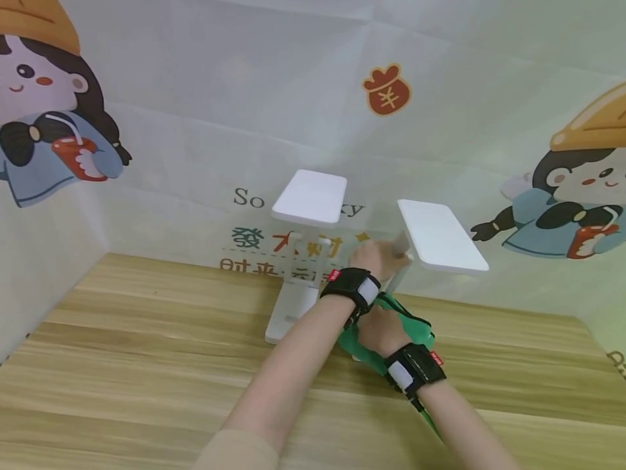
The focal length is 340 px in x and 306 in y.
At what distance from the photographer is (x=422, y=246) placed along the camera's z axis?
0.36 meters

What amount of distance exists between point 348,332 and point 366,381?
0.09 m

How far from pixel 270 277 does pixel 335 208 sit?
0.36 metres

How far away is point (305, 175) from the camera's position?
1.471ft

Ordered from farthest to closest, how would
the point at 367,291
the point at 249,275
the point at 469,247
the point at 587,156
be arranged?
the point at 249,275 → the point at 587,156 → the point at 367,291 → the point at 469,247

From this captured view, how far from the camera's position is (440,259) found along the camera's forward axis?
13.51 inches

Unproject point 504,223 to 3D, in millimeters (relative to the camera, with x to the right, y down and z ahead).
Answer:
(310, -20, 550)

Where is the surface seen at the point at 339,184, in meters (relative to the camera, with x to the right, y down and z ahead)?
(0.033, -0.073, 0.436)

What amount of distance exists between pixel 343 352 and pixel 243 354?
164 mm

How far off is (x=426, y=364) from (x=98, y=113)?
59.3 cm

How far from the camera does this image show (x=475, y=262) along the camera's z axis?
0.35m

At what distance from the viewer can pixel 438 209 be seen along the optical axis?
0.44 metres

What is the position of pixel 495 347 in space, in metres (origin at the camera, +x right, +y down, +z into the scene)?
(0.339, 0.232, 0.632)

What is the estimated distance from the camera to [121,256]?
68.9 cm

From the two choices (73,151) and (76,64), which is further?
(73,151)

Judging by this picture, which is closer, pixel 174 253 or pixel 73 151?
pixel 73 151

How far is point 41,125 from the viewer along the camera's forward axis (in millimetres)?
483

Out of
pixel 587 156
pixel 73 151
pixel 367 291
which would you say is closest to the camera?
pixel 367 291

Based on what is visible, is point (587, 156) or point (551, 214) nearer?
point (587, 156)

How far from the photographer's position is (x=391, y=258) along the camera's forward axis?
1.645ft

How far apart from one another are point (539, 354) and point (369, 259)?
1.359 ft

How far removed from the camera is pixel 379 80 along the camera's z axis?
39.9 cm

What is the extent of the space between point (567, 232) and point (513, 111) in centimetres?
27.4
